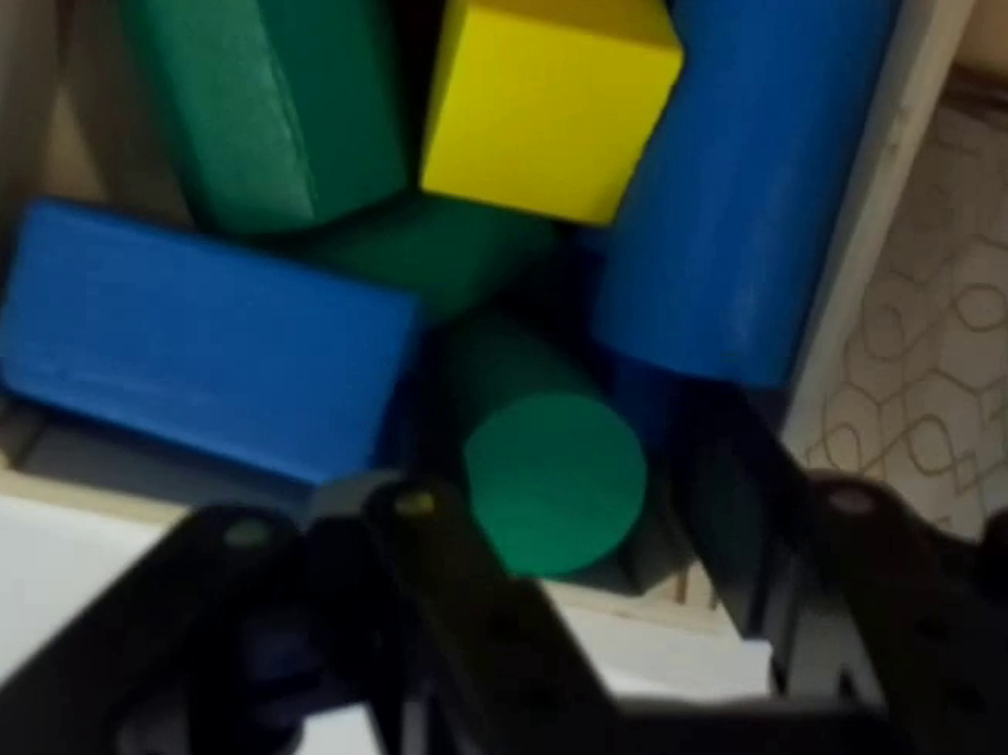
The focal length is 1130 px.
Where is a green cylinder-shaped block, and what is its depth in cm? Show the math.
Location: (556, 480)
Edge pixels: (502, 316), (586, 567)
Apparent size = √((586 - 502)² + (567 - 316)²) = 265 px
True size ≈ 4.0 cm
Distance from the camera = focal length · true size / apparent size = 1130 · 4.0 / 265 = 17.1 cm
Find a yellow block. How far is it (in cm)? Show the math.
Location: (547, 79)
Edge pixels: (439, 60), (666, 105)
Apparent size = √((666 - 439)² + (105 - 60)²) = 231 px
True size ≈ 3.2 cm
Distance from the camera = focal length · true size / apparent size = 1130 · 3.2 / 231 = 15.7 cm
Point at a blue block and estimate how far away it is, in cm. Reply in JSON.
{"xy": [204, 341], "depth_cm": 15.9}
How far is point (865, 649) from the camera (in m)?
0.095
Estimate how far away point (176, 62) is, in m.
0.158
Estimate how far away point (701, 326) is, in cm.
16.6
